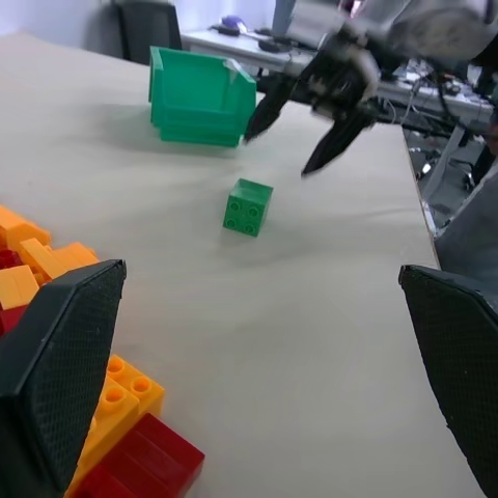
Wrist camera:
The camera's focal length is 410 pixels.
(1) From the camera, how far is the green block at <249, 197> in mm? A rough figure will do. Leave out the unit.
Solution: 310
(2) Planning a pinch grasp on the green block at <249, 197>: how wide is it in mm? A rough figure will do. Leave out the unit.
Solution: 30
